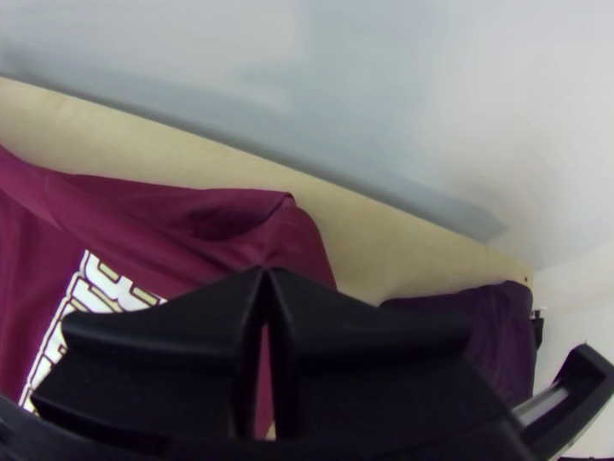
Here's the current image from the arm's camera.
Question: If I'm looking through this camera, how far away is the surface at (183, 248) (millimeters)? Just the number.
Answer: 180

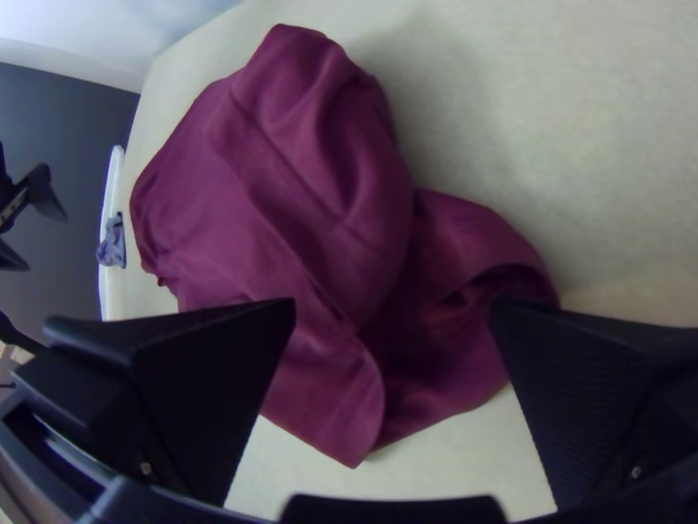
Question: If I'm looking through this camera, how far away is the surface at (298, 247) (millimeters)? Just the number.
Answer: 115

